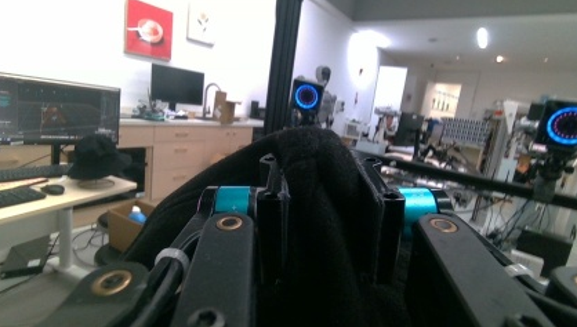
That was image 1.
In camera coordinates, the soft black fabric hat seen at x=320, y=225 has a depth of 9 centimetres.
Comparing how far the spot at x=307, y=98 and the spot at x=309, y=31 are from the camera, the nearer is the spot at x=307, y=98.
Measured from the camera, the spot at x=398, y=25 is 566 centimetres away.
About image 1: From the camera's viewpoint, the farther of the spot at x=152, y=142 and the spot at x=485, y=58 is the spot at x=485, y=58.
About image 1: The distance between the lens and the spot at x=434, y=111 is 583 centimetres.
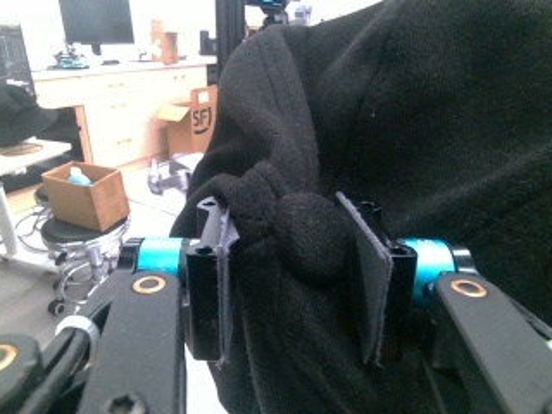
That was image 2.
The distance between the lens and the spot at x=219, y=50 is 131 centimetres.
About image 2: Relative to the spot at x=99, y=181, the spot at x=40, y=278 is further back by 47 centimetres.
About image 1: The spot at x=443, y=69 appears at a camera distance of 567 centimetres.
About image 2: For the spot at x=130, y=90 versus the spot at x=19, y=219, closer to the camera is the spot at x=19, y=219.
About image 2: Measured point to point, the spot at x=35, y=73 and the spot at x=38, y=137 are 40 centimetres apart.
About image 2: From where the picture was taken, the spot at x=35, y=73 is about 227 centimetres away.
